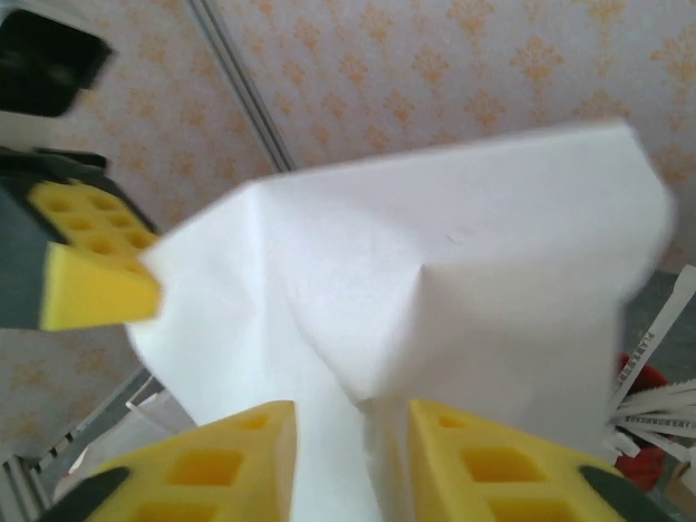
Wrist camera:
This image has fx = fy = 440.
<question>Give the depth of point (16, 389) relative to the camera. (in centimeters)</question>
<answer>72.1 centimeters</answer>
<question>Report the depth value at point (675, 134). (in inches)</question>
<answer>17.8 inches</answer>
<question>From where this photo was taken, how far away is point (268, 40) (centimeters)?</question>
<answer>75.2 centimeters</answer>
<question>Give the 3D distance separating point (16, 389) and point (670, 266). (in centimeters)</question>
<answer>100.5 centimeters</answer>
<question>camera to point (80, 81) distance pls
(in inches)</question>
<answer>7.2 inches</answer>
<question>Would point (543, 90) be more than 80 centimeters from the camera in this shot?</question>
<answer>no</answer>
